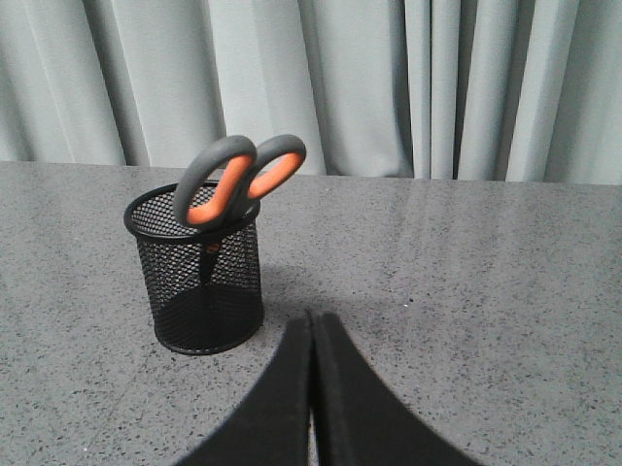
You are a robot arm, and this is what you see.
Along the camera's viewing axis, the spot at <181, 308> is 313 millimeters out.
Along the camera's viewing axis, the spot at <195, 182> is 235 millimeters out.
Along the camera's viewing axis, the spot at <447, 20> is 517 millimeters out.
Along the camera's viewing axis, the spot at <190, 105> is 627 millimeters out.
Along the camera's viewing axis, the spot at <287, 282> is 403 millimeters out.
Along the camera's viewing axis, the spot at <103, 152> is 676 millimeters out.
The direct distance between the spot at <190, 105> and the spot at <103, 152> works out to 153 millimeters.
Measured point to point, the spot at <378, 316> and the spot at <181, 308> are 145 millimeters apart.
